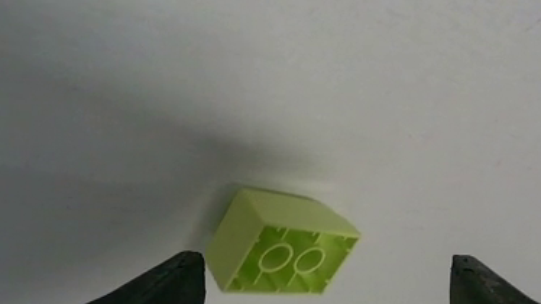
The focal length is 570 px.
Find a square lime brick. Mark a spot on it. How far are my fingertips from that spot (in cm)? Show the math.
Where the fingertips would meet: at (324, 266), depth ≈ 14.9 cm
Square lime brick: at (277, 243), depth ≈ 19.4 cm
Ahead = object depth - fingertip depth = 19.4 - 14.9 = 4.5 cm
Right of the fingertips ≈ -1.8 cm
Down from the fingertips ≈ -0.3 cm
Distance = sqrt(ahead^2 + right^2 + down^2) = sqrt(4.5^2 + (-1.8)^2 + (-0.3)^2) = 4.9 cm
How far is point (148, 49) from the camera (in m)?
0.150
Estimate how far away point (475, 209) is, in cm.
29.3
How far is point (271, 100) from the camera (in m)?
0.182
